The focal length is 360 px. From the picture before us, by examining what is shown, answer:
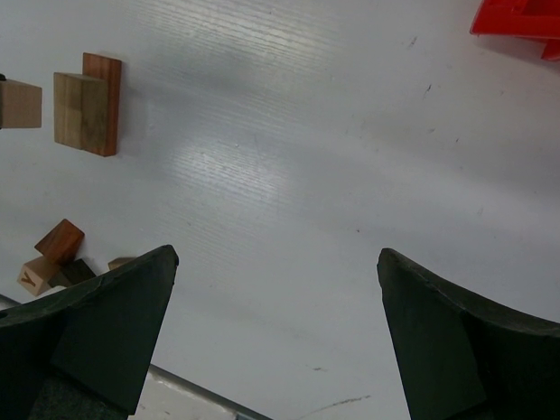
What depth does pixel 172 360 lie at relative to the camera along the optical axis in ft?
1.356

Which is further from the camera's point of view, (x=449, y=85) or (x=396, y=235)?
(x=396, y=235)

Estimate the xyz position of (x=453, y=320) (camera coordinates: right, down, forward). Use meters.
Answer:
(0.039, 0.025, 0.078)

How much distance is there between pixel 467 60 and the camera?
0.246 m

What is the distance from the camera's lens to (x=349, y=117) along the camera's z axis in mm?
280

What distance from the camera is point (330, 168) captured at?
29.6 cm

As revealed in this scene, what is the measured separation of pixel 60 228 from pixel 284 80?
0.295m

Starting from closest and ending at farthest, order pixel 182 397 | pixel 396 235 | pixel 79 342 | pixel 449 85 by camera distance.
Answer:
pixel 79 342 < pixel 449 85 < pixel 396 235 < pixel 182 397

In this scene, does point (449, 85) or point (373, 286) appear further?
point (373, 286)

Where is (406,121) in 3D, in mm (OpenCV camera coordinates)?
(97, -68, 268)

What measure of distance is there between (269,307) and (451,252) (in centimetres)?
17.6

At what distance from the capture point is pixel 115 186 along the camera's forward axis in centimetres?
36.4

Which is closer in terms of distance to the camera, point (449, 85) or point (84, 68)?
point (449, 85)

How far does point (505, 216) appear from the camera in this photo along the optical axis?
26.7 centimetres

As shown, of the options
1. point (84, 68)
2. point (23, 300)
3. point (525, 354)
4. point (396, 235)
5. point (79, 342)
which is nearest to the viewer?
point (525, 354)

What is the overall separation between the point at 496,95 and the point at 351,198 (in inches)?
5.06

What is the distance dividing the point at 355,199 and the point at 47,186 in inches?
13.07

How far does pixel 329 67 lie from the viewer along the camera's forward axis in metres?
0.273

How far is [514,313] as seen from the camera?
7.8cm

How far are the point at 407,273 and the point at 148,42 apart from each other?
0.991ft

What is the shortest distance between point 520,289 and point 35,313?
0.322 meters

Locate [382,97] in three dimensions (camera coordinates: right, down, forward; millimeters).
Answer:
(78, -86, 269)

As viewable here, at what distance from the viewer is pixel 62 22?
328mm
